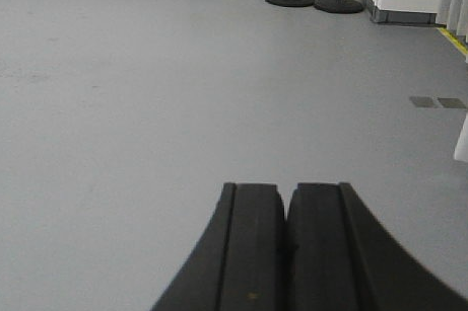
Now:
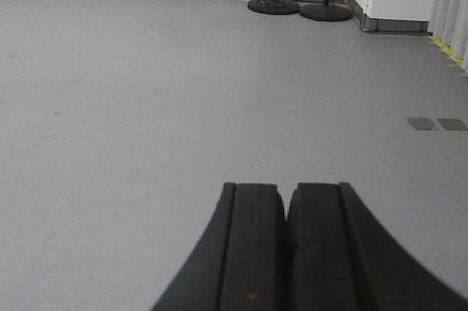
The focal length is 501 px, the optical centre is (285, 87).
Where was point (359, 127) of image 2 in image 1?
[366, 104]
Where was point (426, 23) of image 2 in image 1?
[434, 15]
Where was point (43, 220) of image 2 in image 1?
[88, 170]
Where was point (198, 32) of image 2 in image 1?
[219, 22]
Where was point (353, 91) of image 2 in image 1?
[362, 74]
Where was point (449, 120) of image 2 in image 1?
[448, 99]
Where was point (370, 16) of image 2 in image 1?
[380, 8]
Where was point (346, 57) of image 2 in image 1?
[357, 45]
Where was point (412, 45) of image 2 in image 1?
[420, 35]
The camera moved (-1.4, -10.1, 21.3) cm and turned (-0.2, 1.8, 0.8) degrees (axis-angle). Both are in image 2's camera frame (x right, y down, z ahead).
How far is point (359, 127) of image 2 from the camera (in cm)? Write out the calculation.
Same point in image 1: (366, 104)
Lens distortion: small
Without the rotation = (366, 104) rotated by (0.2, -1.8, -0.8) degrees = (350, 101)
Disparity in y = 101 - 127 = -26 px
Pixels from centre = 101 - 87 = 14 px
Depth = (focal length × move down - pixels from centre × move ahead) / disparity = (501 × (-10.1) - 14 × 21.3) / (-26) = (-5060.1 - 298.2) / (-26) = -5358.3 / (-26) = 206.1 cm
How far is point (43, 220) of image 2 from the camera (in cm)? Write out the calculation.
Same point in image 1: (88, 170)
Lens distortion: small
Without the rotation = (88, 170) rotated by (0.2, -1.8, -0.8) degrees = (71, 172)
Disparity in y = 172 - 220 = -48 px
Pixels from centre = 172 - 87 = 85 px
Depth = (focal length × move down - pixels from centre × move ahead) / disparity = (501 × (-10.1) - 85 × 21.3) / (-48) = (-5060.1 - 1810.5) / (-48) = -6870.6 / (-48) = 143.1 cm
